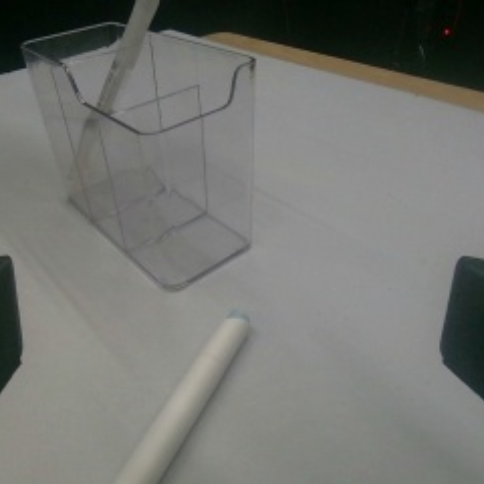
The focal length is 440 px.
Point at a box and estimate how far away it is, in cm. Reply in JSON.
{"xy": [170, 188], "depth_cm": 18.9}
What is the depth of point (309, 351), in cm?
18.9
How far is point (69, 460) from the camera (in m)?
0.159
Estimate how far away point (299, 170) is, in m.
0.311
